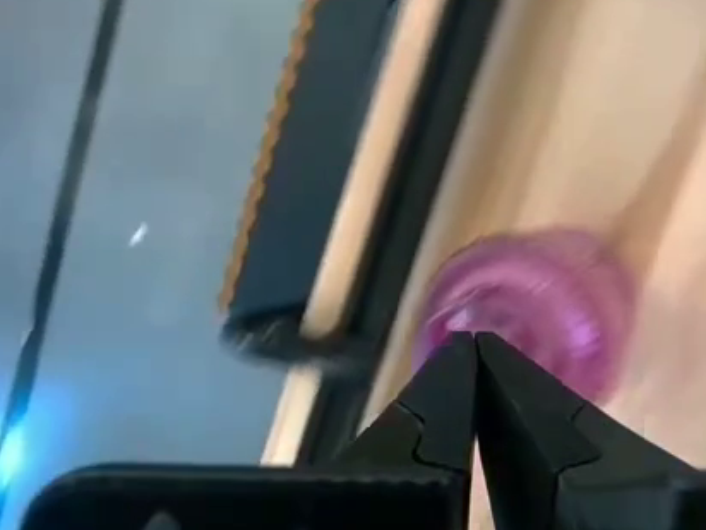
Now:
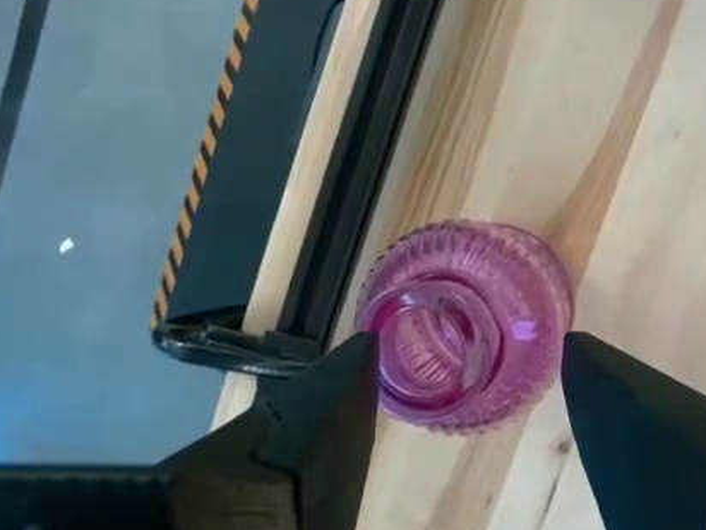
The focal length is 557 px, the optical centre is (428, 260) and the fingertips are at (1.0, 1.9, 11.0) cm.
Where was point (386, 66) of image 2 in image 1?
[446, 64]
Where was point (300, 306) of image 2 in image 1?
[359, 307]
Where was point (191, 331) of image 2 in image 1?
[258, 325]
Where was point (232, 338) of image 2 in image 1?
[295, 335]
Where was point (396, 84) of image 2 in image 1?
[456, 85]
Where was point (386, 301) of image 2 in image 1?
[446, 315]
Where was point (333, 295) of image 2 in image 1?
[392, 297]
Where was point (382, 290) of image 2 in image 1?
[440, 304]
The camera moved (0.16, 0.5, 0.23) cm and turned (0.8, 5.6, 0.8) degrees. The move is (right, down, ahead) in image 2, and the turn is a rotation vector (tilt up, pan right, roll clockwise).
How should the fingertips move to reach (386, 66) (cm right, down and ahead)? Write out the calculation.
Match in image 1: (446, 64)
Lens distortion: small, but the parallax is too slight for a reliable depth
Estimated depth ≈ 23.2 cm
Right of the camera = (x - centre x) × depth / focal length = (386 - 428) × 23.2 / 557 = -1.7 cm
Down from the camera = (y - centre y) × depth / focal length = (66 - 260) × 23.2 / 557 = -8.1 cm
From the fingertips = (right, down, depth) - fingertips = (-1.7, -8.1, 23.2) - (1.0, 1.9, 11.0) = (-2.7, -10.0, 12.2) cm
Would closing now pinch that exact spot? no
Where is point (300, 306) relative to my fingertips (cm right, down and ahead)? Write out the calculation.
Match in image 1: (359, 307)
Lens distortion: small
Corrected for the turn = (359, 307) rotated by (-0.8, -5.6, -0.8) degrees = (303, 317)
Disparity in y = 317 - 306 = 11 px
Pixels from centre = 317 - 260 = 57 px
Depth = (focal length × move down - pixels from centre × move ahead) / disparity = (557 × 0.5 - 57 × 0.23) / 11 = (278.5 - 13.11) / 11 = 265.39 / 11 = 24.1 cm
Right of the camera = (x - centre x) × depth / focal length = (300 - 428) × 24.1 / 557 = -5.5 cm
Down from the camera = (y - centre y) × depth / focal length = (306 - 260) × 24.1 / 557 = 2.0 cm
From the fingertips = (right, down, depth) - fingertips = (-5.5, 2.0, 24.1) - (1.0, 1.9, 11.0) = (-6.5, 0.1, 13.1) cm
Would closing now pinch that exact spot? no
